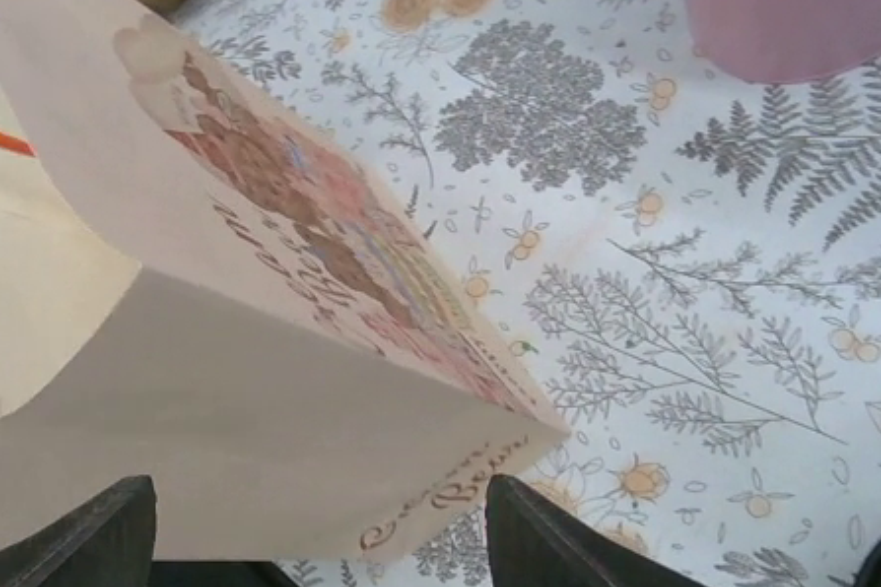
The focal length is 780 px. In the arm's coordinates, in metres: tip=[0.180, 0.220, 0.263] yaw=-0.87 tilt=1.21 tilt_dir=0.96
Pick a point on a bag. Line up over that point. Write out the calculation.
Bag: pixel (182, 296)
Spot straight below the gripper: (637, 552)
Error right in the image ~ -0.038 m
Error up in the image ~ 0.048 m
Image right, in the arm's axes = (cos(yaw), sin(yaw)) = (cos(-0.87), sin(-0.87)) = (0.645, -0.764)
Image up, in the arm's axes = (-sin(yaw), cos(yaw)) = (0.764, 0.645)
Move = error right * image right + error up * image up = -0.038 * (0.645, -0.764) + 0.048 * (0.764, 0.645) = (0.012, 0.060) m
New position = tip + move = (0.180, 0.220) + (0.012, 0.060) = (0.192, 0.280) m
Distance to move = sqrt(0.012**2 + 0.060**2) = 0.061 m
Lined up to begin with (within 0.02 m)? 0.061 >= 0.02, so no
